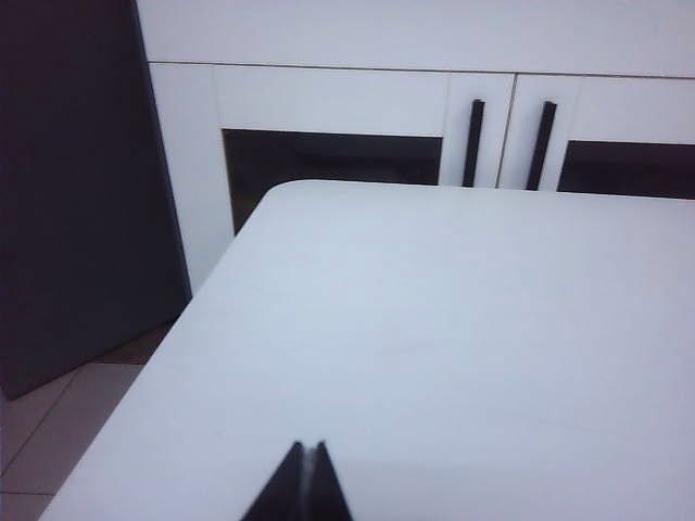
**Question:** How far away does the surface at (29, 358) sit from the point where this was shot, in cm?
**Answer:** Close to 122.8 cm.

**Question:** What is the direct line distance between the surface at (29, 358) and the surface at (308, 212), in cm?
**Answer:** Approximately 110.6 cm.

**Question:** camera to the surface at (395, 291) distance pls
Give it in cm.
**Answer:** Looks like 36.0 cm.

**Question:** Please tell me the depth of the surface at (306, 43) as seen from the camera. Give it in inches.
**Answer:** Roughly 20.8 in from the viewpoint.

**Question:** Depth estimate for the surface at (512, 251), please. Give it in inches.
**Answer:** Close to 16.5 in.

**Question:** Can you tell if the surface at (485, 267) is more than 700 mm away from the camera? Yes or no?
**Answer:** No.

